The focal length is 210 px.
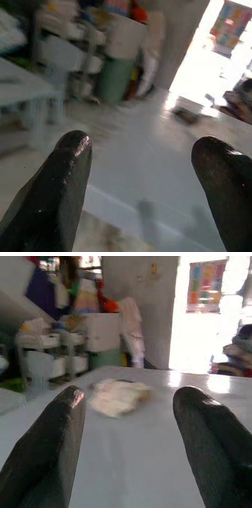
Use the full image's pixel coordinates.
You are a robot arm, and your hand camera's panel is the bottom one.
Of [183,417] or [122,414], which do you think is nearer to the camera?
[183,417]

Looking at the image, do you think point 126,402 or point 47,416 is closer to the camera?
point 47,416

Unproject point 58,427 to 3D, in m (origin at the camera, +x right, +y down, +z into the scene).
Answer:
(-0.021, 0.014, 0.064)

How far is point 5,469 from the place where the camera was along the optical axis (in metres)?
0.06

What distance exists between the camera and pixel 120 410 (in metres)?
0.43

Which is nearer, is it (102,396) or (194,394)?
(194,394)

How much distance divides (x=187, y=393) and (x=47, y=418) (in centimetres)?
5.9

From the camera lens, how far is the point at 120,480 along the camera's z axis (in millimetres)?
272

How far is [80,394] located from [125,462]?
9.36 inches

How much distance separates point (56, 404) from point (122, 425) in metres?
0.33

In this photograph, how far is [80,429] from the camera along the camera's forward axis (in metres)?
0.09

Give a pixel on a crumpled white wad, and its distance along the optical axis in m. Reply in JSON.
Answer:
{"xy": [116, 396], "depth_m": 0.440}

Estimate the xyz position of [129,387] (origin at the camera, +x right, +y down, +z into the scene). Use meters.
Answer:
(0.005, 0.012, 0.461)

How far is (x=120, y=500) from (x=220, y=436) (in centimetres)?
21.6

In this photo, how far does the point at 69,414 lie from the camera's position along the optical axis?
7.1 centimetres

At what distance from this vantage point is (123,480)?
0.27 meters

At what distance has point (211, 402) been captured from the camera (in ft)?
0.28

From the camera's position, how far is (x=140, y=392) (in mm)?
465
